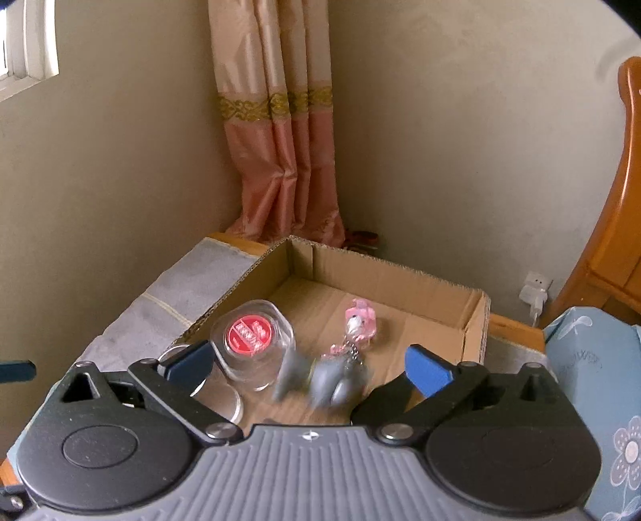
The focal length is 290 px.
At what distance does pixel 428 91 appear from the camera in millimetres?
608

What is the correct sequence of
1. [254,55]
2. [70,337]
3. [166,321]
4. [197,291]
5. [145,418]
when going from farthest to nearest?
1. [70,337]
2. [254,55]
3. [197,291]
4. [166,321]
5. [145,418]

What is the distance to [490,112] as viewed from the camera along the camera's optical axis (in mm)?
547

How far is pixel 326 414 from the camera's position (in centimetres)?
25.2

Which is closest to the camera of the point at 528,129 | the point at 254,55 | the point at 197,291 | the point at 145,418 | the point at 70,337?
the point at 145,418

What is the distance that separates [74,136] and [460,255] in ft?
3.319

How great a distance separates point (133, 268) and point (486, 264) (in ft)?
3.123

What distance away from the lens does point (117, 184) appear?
18.73 inches

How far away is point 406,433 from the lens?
5.5 centimetres

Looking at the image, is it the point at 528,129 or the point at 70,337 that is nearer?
the point at 70,337

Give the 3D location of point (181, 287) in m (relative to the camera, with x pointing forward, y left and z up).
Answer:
(0.397, 0.184, -0.018)

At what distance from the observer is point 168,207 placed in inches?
23.74

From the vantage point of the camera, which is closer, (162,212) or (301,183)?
(162,212)

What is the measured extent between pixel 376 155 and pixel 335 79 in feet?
0.848

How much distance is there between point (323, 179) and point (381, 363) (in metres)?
0.523

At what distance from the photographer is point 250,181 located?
2.294ft

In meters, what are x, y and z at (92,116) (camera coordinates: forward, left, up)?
(0.371, 0.391, 0.284)

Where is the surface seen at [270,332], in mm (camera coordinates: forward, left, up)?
(271, 37, -53)

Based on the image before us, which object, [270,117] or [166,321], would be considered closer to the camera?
[166,321]

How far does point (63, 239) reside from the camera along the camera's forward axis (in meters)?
0.411

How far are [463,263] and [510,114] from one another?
47.6 cm

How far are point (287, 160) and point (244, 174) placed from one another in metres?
0.151

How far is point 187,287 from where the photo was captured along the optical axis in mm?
397
